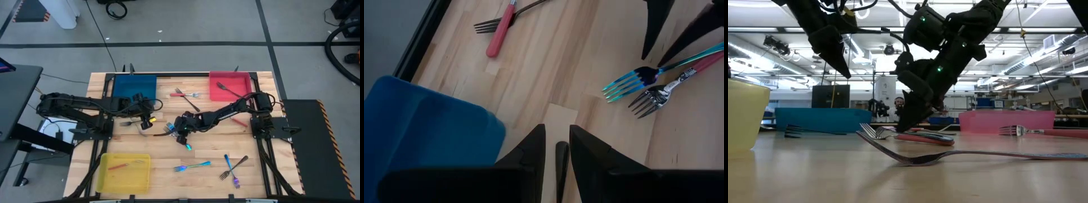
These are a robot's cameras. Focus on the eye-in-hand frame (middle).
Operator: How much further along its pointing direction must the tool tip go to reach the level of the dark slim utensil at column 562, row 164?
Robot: 95 millimeters
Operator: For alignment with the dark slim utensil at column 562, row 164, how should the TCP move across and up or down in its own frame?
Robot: Right 11 millimeters and down 96 millimeters
